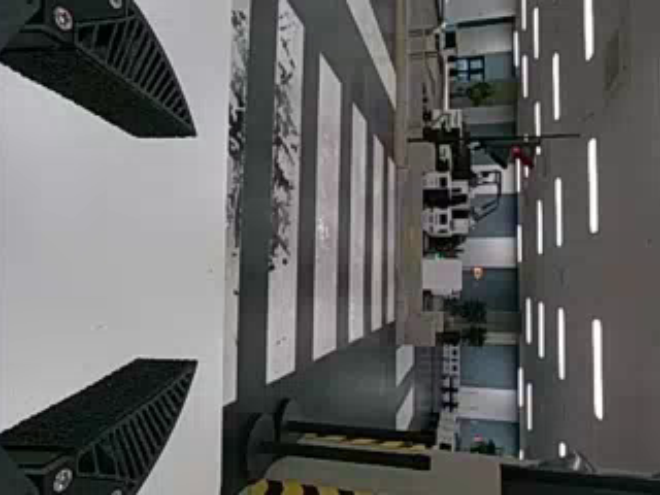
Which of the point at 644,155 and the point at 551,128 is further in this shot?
the point at 551,128

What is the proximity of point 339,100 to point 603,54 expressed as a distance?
3867 mm

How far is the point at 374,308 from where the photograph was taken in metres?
5.139

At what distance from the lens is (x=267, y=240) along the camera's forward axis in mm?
2473

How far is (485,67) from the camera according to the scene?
1279.8 centimetres

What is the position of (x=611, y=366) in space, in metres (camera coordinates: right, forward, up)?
(3.301, 5.057, -1.393)

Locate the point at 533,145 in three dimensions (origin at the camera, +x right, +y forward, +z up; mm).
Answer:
(2821, 6052, 1419)

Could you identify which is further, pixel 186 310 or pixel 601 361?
pixel 601 361

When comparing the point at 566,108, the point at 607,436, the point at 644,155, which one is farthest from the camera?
the point at 566,108

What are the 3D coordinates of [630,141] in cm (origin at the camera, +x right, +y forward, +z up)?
(316.3, 452.3, 112.2)

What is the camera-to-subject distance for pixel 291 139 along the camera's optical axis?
281.5 cm

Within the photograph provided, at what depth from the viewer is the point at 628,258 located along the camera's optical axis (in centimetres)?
454.9

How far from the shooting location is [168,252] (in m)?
0.515

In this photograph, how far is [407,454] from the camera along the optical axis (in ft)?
6.841

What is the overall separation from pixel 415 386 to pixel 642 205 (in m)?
5.585

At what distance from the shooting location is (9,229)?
34.6 cm

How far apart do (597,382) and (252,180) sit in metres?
5.397

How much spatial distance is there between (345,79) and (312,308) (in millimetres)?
2090

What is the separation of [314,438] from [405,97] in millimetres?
5279

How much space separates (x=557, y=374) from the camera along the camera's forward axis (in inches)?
321.86

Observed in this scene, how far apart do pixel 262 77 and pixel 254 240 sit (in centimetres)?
88.1

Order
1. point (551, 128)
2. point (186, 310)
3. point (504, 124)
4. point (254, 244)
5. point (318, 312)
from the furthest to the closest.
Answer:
point (504, 124) > point (551, 128) > point (318, 312) > point (254, 244) > point (186, 310)

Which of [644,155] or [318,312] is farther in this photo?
[644,155]
